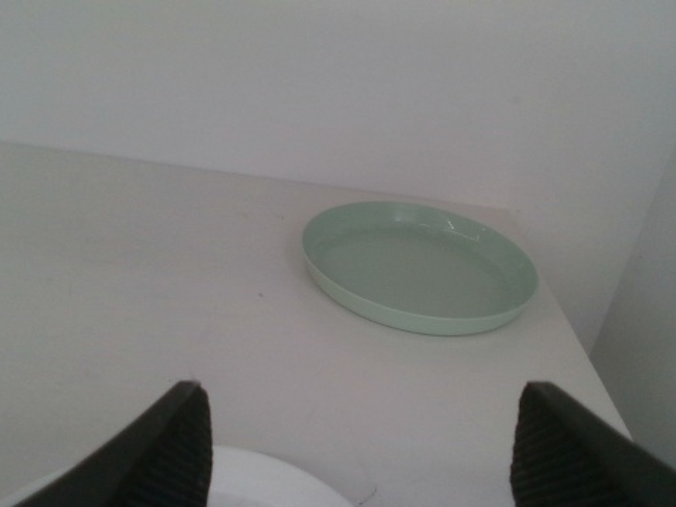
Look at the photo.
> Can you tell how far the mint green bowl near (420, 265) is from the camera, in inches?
20.9 in
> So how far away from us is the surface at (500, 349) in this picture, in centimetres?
44.7 cm
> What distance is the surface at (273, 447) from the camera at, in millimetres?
335 mm
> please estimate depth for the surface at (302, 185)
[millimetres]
637 mm
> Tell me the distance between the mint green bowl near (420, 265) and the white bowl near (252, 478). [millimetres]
275 mm
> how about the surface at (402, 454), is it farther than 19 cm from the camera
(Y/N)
Y
